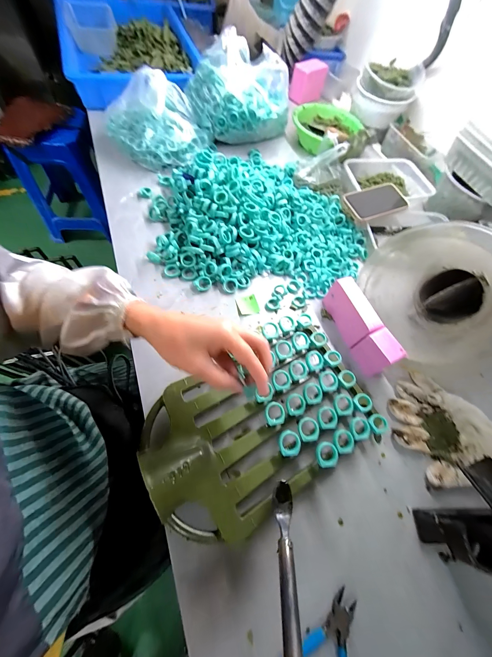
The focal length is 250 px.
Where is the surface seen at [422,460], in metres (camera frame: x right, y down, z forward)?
(0.271, 0.202, 0.382)

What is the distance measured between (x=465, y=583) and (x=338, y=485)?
191mm

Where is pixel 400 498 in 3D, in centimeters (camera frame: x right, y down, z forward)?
(22.2, 24.5, 35.7)

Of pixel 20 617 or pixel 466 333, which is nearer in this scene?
pixel 20 617

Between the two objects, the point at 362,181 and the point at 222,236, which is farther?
the point at 362,181

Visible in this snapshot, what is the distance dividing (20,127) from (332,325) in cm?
167.5

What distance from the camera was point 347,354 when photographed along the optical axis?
0.453 m

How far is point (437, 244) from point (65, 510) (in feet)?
1.911

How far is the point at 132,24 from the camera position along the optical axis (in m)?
0.809

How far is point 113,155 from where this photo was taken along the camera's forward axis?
1.990 ft

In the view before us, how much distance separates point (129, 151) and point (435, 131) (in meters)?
0.878

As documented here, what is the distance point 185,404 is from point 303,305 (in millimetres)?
283

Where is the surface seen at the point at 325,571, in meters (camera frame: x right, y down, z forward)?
(0.099, 0.301, 0.308)

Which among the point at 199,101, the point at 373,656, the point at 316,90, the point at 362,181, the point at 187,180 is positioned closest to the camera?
the point at 373,656

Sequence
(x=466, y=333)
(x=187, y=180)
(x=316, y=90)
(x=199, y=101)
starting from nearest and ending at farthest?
(x=466, y=333), (x=187, y=180), (x=199, y=101), (x=316, y=90)

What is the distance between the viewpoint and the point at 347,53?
0.965 meters

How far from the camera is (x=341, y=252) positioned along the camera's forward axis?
1.782ft

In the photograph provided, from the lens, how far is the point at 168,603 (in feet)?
2.774

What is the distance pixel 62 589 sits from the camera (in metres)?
0.218

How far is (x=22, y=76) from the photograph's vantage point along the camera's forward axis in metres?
1.751

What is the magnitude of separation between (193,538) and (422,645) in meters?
0.304

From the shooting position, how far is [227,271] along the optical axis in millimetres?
491

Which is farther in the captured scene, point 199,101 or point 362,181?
point 362,181
